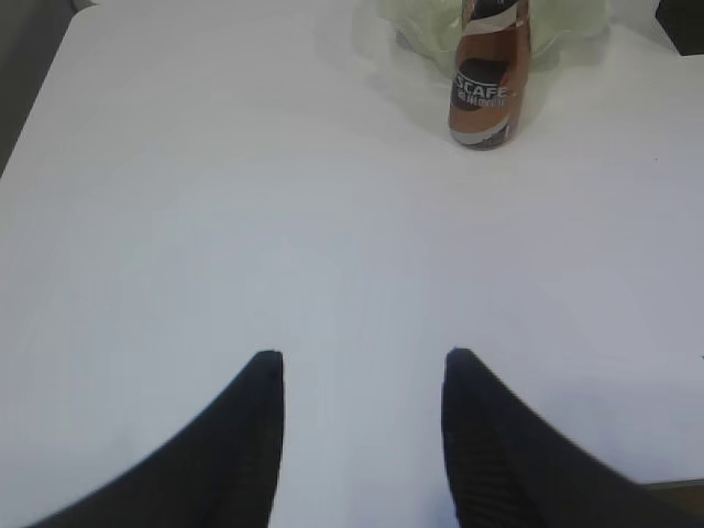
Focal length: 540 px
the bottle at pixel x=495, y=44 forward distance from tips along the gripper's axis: 31.5 cm
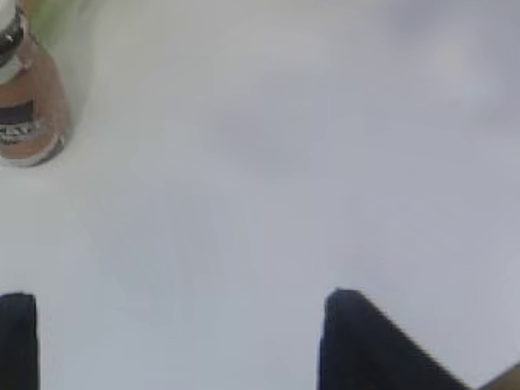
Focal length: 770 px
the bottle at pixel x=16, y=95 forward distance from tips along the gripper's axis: 32.5 cm
